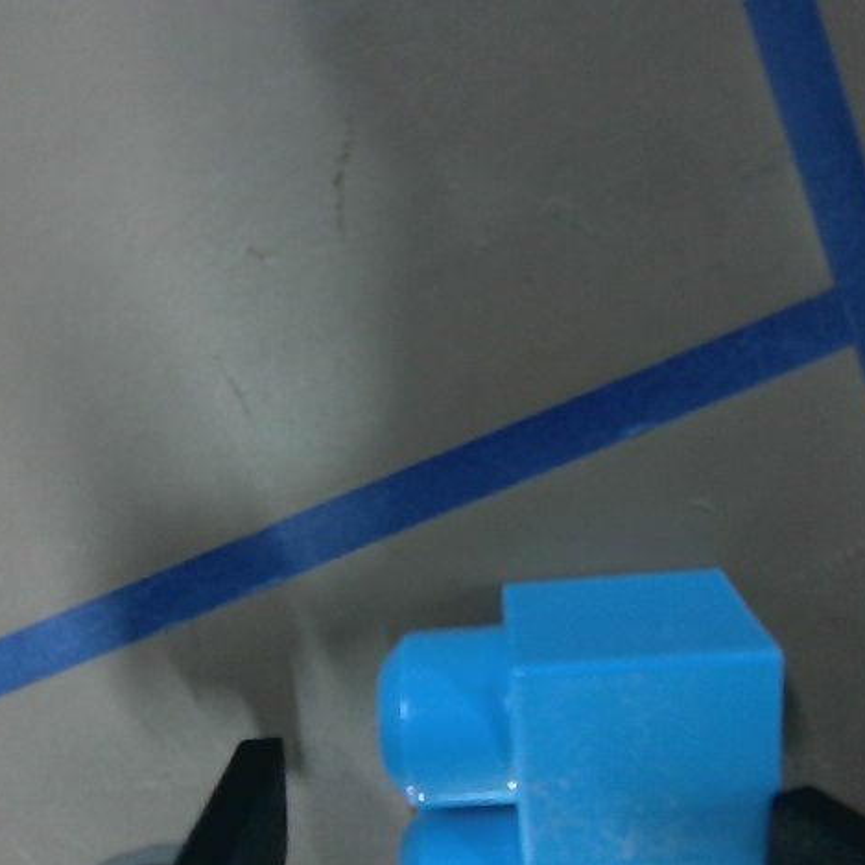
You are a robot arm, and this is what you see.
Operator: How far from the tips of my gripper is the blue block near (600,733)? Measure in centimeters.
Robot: 4.2 cm
